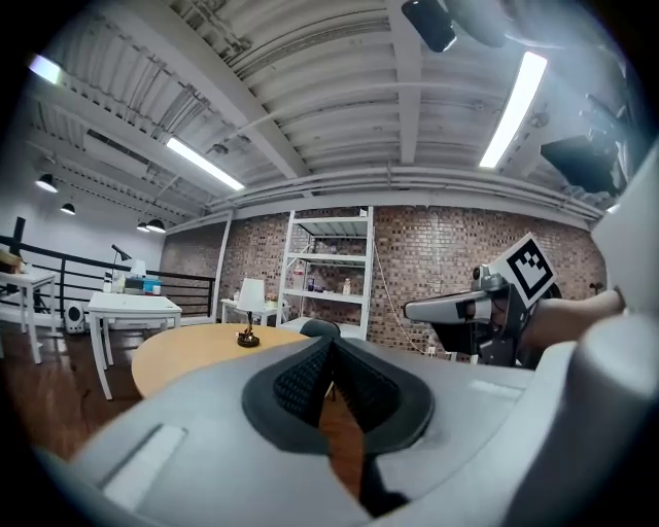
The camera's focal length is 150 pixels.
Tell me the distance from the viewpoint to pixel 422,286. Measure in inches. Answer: Around 72.0 inches
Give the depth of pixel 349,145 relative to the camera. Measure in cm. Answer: Around 181.2 centimeters
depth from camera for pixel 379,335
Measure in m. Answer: Around 1.881 meters
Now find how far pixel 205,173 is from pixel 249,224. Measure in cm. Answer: Around 134.4 centimeters
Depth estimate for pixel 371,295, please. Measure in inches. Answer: Around 79.4 inches
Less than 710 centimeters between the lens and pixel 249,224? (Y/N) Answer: Y
